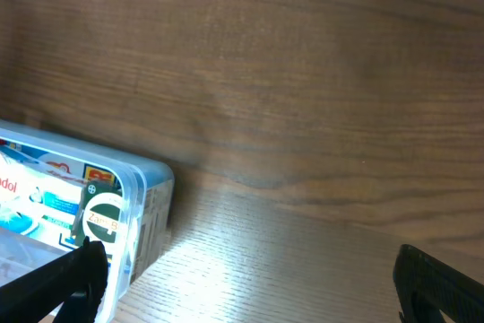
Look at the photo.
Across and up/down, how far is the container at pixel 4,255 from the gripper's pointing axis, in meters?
left: 0.274, down: 0.158
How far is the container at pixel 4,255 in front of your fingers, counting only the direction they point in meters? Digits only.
0.174
